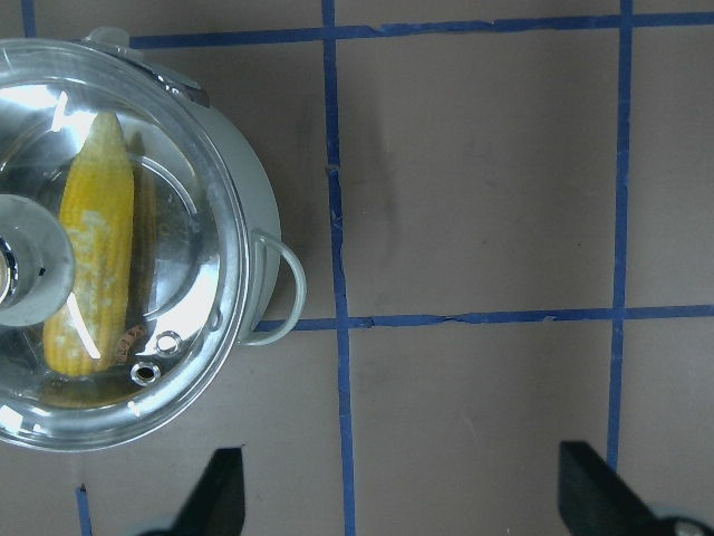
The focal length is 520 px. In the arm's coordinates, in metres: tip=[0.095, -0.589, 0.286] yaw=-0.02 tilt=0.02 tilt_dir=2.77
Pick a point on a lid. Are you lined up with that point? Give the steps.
Lid: at (125, 245)
Spot straight below the gripper: (381, 308)
Error right in the image ≈ -0.176 m
Error up in the image ≈ 0.060 m
Image right, in the arm's axes = (cos(yaw), sin(yaw)) = (cos(-0.02), sin(-0.02)) = (1.000, -0.020)
Image up, in the arm's axes = (-sin(yaw), cos(yaw)) = (0.020, 1.000)
Move = error right × image right + error up × image up = -0.176 × (1.000, -0.020) + 0.060 × (0.020, 1.000) = (-0.175, 0.064) m
New position = tip + move = (0.095, -0.589) + (-0.175, 0.064) = (-0.080, -0.525) m
Length of the move = √((-0.175)² + 0.064²) = 0.186 m
Lined up (within 0.02 m)? 0.186 ≥ 0.02, so no
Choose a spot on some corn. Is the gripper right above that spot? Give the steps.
Corn: at (80, 337)
Spot straight below the gripper: (381, 308)
Error right in the image ≈ -0.198 m
Error up in the image ≈ 0.001 m
Image right, in the arm's axes = (cos(yaw), sin(yaw)) = (cos(-0.02), sin(-0.02)) = (1.000, -0.020)
Image up, in the arm's axes = (-sin(yaw), cos(yaw)) = (0.020, 1.000)
Move = error right × image right + error up × image up = -0.198 × (1.000, -0.020) + 0.001 × (0.020, 1.000) = (-0.198, 0.005) m
New position = tip + move = (0.095, -0.589) + (-0.198, 0.005) = (-0.103, -0.584) m
Length of the move = √((-0.198)² + 0.005²) = 0.198 m
Lined up (within 0.02 m)? 0.198 ≥ 0.02, so no
